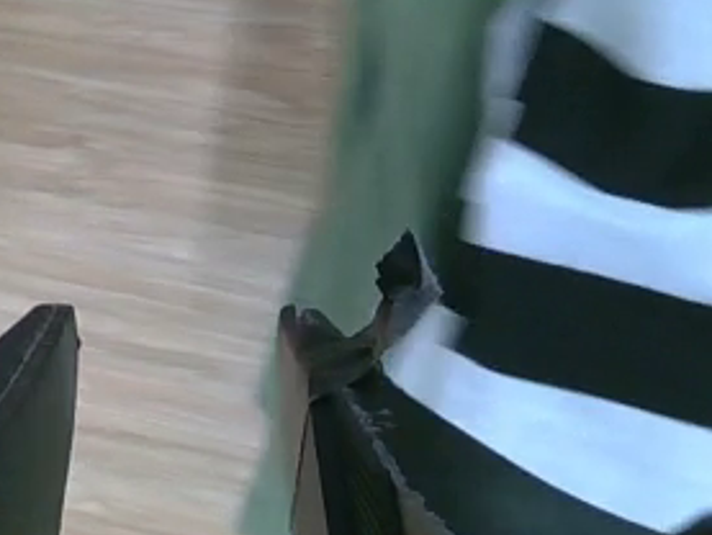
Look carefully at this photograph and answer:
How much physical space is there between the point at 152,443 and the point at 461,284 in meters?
0.115

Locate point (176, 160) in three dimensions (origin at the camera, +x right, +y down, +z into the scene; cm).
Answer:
(-4.3, -2.6, 23.8)

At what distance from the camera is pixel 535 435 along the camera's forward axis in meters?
0.182

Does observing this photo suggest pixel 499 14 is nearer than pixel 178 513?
Yes

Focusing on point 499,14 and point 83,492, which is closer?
point 499,14

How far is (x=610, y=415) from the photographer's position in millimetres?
179

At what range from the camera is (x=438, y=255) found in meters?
0.192

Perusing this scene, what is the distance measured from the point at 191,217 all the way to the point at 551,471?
4.14 inches

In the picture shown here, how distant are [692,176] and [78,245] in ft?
0.480

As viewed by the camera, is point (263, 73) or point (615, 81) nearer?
point (615, 81)

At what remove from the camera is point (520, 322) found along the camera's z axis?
0.581 feet

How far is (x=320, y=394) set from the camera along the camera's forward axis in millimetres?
110

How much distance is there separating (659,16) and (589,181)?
0.090 ft

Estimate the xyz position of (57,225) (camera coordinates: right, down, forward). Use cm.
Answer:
(-7.5, -1.1, 24.5)

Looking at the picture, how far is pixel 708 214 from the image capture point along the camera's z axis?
6.54 inches

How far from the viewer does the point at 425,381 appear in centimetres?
18.5

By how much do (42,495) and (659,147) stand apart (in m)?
0.106

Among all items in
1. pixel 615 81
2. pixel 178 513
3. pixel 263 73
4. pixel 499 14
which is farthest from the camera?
pixel 178 513

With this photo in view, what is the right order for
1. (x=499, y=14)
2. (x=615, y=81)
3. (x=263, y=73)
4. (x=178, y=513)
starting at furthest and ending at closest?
1. (x=178, y=513)
2. (x=263, y=73)
3. (x=499, y=14)
4. (x=615, y=81)

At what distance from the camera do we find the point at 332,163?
9.28 inches

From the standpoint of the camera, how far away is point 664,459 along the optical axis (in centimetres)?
18.1

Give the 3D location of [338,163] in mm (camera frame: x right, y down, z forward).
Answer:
(-5, -24, 236)

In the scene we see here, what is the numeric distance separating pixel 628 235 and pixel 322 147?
86 mm
